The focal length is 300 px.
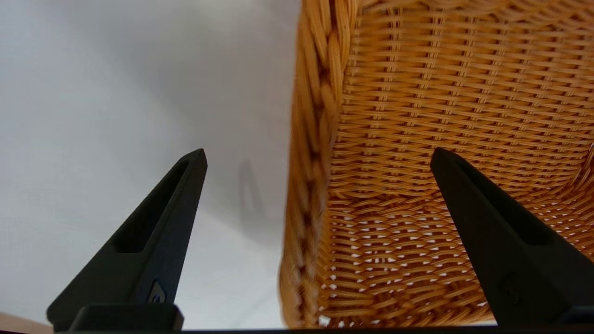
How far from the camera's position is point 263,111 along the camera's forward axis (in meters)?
0.178

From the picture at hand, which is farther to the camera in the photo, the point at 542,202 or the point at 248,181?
the point at 542,202

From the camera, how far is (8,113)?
0.147 meters

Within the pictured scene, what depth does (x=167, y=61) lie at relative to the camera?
15.4cm

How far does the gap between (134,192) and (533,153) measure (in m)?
0.276

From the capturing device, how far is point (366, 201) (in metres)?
0.214

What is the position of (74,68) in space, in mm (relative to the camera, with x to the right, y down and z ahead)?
(-111, -50, 145)

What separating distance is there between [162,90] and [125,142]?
37mm

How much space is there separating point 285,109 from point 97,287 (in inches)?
5.39

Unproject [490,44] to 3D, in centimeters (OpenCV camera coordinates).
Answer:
(11.1, -7.5, 17.4)

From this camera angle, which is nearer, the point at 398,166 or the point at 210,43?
the point at 210,43

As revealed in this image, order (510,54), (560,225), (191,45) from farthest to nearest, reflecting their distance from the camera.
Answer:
(560,225) > (510,54) > (191,45)

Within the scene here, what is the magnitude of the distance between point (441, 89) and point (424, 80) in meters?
0.013

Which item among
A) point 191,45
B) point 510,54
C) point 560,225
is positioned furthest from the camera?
point 560,225

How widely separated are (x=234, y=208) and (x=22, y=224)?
12.2 cm

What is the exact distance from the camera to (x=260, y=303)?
256 mm

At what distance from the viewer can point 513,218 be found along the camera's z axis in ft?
0.285

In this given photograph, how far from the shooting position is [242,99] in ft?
0.565

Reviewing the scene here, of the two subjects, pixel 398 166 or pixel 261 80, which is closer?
pixel 261 80

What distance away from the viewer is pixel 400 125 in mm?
193

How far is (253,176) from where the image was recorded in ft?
0.646

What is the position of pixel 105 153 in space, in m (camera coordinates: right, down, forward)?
(-0.110, -0.010, 0.167)

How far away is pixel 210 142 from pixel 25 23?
9.6cm
